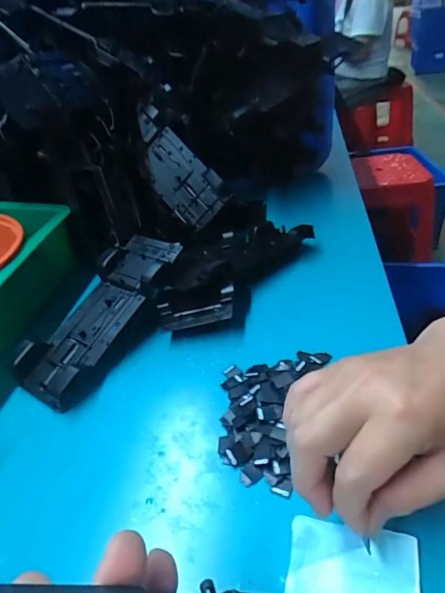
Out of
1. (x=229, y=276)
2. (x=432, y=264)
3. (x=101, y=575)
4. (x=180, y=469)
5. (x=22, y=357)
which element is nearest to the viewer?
(x=101, y=575)

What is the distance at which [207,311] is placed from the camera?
1.356ft

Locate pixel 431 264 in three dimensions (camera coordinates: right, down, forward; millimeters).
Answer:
(580, -87, 1160)

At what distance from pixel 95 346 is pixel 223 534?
202mm

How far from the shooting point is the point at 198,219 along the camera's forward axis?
52.3 centimetres

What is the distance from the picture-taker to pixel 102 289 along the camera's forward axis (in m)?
0.43

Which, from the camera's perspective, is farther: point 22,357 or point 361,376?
point 22,357

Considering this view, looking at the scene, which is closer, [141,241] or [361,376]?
[361,376]

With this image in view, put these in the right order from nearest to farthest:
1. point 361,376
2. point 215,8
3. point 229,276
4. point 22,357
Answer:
point 361,376 < point 22,357 < point 229,276 < point 215,8

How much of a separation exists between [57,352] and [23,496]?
130 millimetres

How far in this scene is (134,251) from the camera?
451 mm

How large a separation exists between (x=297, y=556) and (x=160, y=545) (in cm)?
8.5

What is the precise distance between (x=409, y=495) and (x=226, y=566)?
11.6 cm

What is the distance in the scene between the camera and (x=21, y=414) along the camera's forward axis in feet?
1.21

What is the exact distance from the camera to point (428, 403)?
19.5cm

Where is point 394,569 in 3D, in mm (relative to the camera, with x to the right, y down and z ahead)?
(94, 150, 229)

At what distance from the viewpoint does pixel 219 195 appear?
0.50 m

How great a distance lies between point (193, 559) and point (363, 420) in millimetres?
140

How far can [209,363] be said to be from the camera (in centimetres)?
38.3

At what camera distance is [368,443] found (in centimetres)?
19.6

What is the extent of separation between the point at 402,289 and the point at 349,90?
1.26 metres

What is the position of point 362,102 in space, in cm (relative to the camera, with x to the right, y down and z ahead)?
(72.0, -99.9, 215.4)

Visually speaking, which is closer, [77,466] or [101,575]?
[101,575]
